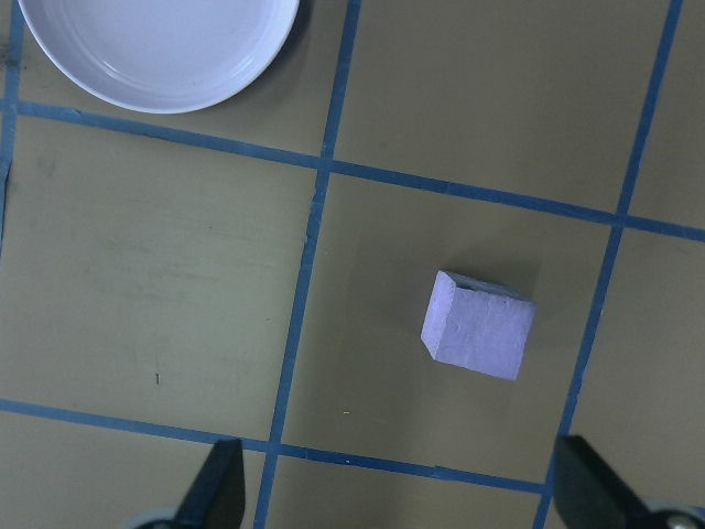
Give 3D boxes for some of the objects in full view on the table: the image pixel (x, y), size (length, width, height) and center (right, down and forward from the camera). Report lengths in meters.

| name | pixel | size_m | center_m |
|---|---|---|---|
| purple cube | [484, 327] | [0.066, 0.061, 0.059] | [0.091, 0.041, 0.384] |

